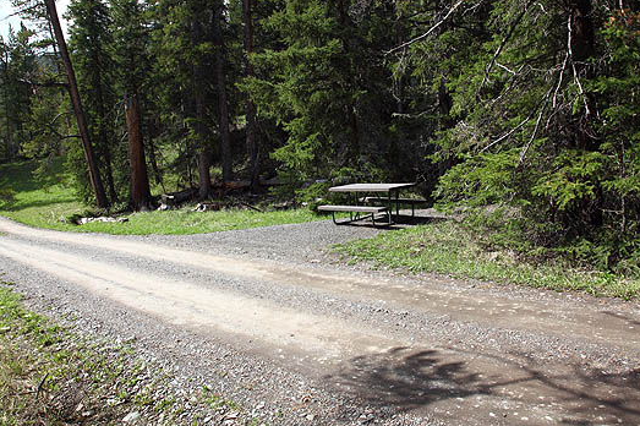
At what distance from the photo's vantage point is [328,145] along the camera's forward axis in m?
15.4

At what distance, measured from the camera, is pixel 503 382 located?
341 centimetres

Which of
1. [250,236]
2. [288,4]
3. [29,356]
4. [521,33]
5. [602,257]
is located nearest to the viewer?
[29,356]

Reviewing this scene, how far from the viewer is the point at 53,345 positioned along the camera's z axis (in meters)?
4.90

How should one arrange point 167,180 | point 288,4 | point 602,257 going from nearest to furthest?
1. point 602,257
2. point 288,4
3. point 167,180

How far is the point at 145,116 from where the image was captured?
22.8 meters

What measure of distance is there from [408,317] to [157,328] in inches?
123

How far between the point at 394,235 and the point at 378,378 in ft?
21.7

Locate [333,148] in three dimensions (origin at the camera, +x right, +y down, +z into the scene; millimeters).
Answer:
(521, -2468, 15588)

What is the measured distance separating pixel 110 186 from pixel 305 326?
21402 mm

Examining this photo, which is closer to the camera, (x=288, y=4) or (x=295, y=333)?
(x=295, y=333)

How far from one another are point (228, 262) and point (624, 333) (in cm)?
669

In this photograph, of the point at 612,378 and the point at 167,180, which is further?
the point at 167,180

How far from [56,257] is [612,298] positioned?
11188 mm

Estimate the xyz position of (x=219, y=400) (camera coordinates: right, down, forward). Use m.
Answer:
(-0.85, 1.58, 3.51)

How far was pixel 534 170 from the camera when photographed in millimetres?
6999

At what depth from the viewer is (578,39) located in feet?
22.4

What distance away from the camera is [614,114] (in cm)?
600

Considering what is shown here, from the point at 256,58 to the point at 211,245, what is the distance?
8226 mm

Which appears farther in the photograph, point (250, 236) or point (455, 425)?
point (250, 236)

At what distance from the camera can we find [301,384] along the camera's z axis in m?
3.65

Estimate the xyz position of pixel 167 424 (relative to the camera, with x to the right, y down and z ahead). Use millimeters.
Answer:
(-1197, 1651, 3270)

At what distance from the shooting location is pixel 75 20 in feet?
66.1
